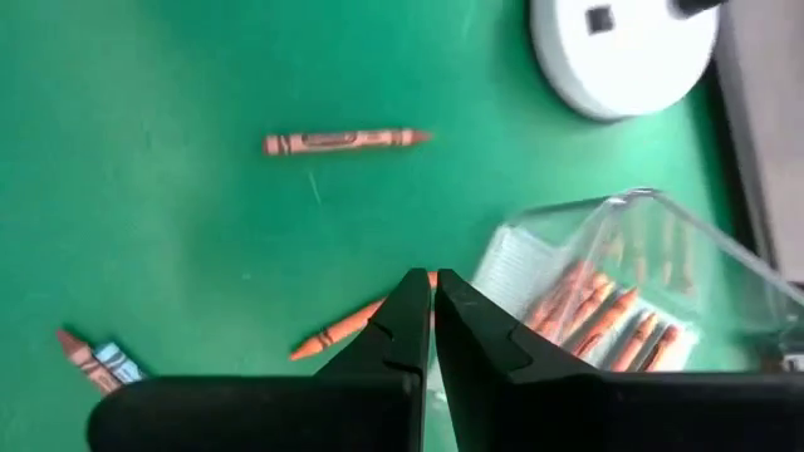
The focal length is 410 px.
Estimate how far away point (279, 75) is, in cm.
21.2
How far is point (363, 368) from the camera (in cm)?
5.9
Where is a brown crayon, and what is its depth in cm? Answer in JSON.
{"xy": [299, 143], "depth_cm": 21.6}
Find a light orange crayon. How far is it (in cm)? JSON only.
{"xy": [339, 330], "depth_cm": 22.4}
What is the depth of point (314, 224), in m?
0.222
